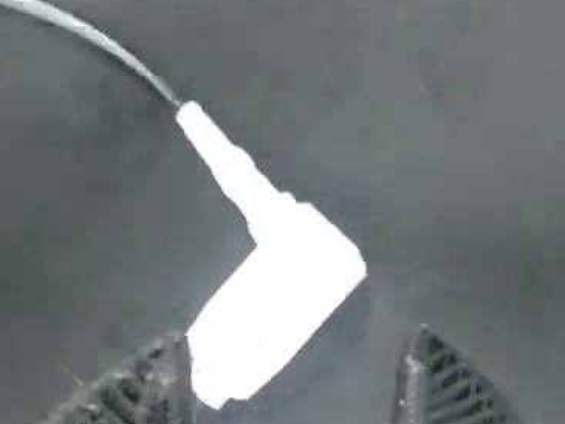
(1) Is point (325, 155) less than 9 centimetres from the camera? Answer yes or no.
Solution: No
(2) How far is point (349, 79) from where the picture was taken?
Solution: Approximately 20.0 centimetres
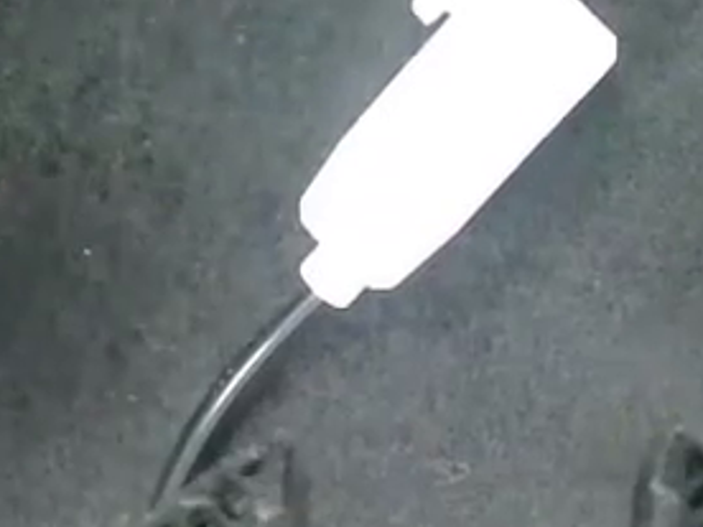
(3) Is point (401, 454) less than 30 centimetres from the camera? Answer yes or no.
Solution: Yes
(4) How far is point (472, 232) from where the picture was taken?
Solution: Approximately 19.0 centimetres
